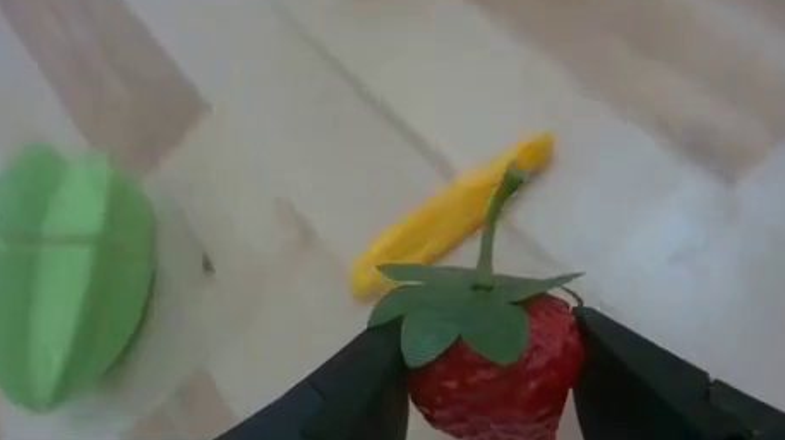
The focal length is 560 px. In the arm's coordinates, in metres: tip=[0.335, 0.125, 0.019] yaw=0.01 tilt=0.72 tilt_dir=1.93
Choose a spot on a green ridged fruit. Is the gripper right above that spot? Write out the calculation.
Green ridged fruit: at (60, 242)
Spot straight below the gripper: (492, 329)
Gap right in the picture ≈ -0.124 m
Gap up in the picture ≈ 0.029 m
Picture right, in the arm's axes = (cos(yaw), sin(yaw)) = (cos(0.01), sin(0.01)) = (1.000, 0.010)
Picture up, in the arm's axes = (-sin(yaw), cos(yaw)) = (-0.010, 1.000)
Move = gap right × picture right + gap up × picture up = -0.124 × (1.000, 0.010) + 0.029 × (-0.010, 1.000) = (-0.124, 0.028) m
Target = tip + move = (0.335, 0.125) + (-0.124, 0.028) = (0.211, 0.153) m
Length of the move = √((-0.124)² + 0.028²) = 0.127 m
Lined up (within 0.02 m)? 0.127 ≥ 0.02, so no
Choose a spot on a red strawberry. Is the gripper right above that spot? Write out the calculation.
Red strawberry: at (491, 336)
Spot straight below the gripper: (492, 329)
Gap right in the picture ≈ 0.003 m
Gap up in the picture ≈ -0.004 m
Picture right, in the arm's axes = (cos(yaw), sin(yaw)) = (cos(0.01), sin(0.01)) = (1.000, 0.010)
Picture up, in the arm's axes = (-sin(yaw), cos(yaw)) = (-0.010, 1.000)
Move = gap right × picture right + gap up × picture up = 0.003 × (1.000, 0.010) + (-0.004) × (-0.010, 1.000) = (0.003, -0.004) m
Target = tip + move = (0.335, 0.125) + (0.003, -0.004) = (0.338, 0.121) m
Length of the move = √(0.003² + (-0.004)²) = 0.005 m
Lined up (within 0.02 m)? 0.005 < 0.02, so yes
